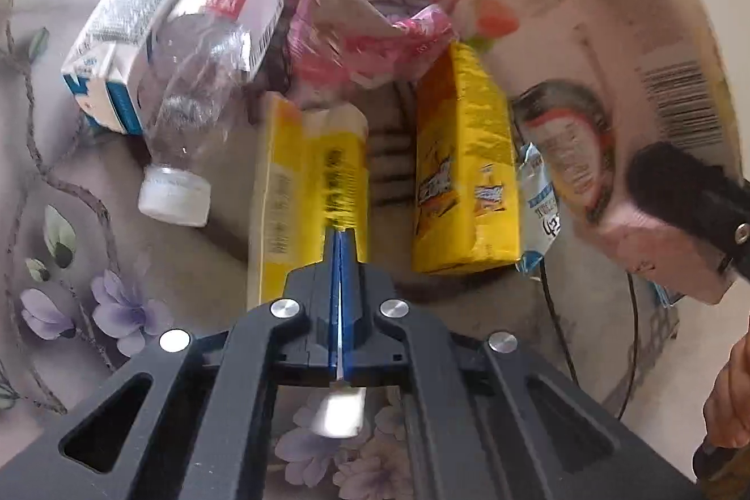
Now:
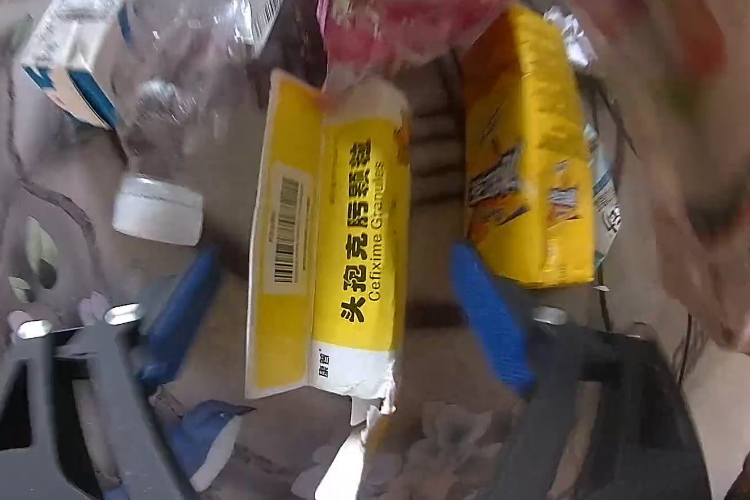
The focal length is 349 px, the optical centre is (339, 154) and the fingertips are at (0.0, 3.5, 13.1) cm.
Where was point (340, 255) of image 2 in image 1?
[320, 232]
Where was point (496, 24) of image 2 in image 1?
[441, 57]
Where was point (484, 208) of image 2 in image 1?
[428, 206]
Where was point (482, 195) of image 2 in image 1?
[426, 196]
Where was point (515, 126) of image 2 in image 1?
[450, 138]
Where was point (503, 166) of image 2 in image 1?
[441, 171]
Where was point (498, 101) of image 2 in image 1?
[440, 121]
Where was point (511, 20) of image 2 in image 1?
[451, 54]
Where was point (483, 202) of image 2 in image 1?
[427, 201]
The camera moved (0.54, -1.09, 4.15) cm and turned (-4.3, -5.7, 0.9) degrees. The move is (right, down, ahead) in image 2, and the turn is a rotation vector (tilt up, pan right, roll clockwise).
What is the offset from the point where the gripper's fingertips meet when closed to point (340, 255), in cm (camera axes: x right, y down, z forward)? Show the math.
In image 1: (320, 232)
Lens distortion: small
Without the rotation = (320, 232) rotated by (4.3, 5.7, -0.9) degrees = (356, 205)
Parallax in y = 205 - 255 = -50 px
Pixels from centre = 205 - 154 = 51 px
Depth = (focal length * move down - pixels from centre * move ahead) / parallax = (349 * (-1.09) - 51 * 4.15) / (-50) = (-380.41 - 211.65) / (-50) = -592.06 / (-50) = 11.8 cm
Right of the camera = (x - centre x) * depth / focal length = (340 - 339) * 11.8 / 349 = 0.0 cm
Down from the camera = (y - centre y) * depth / focal length = (255 - 154) * 11.8 / 349 = 3.4 cm
Offset = (right, down, depth) - fingertips = (0.0, 3.4, 11.8) - (0.0, 3.5, 13.1) = (0.0, -0.1, -1.3) cm
Between the fingers? yes
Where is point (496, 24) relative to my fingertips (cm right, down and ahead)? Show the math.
In image 1: (441, 57)
Lens distortion: too large to triangulate
Estimated depth ≈ 16.1 cm
Right of the camera ≈ 8.2 cm
Down from the camera ≈ -6.8 cm
Offset = (right, down, depth) - fingertips = (8.2, -6.8, 16.1) - (0.0, 3.5, 13.1) = (8.2, -10.3, 3.0) cm
Between the fingers? no
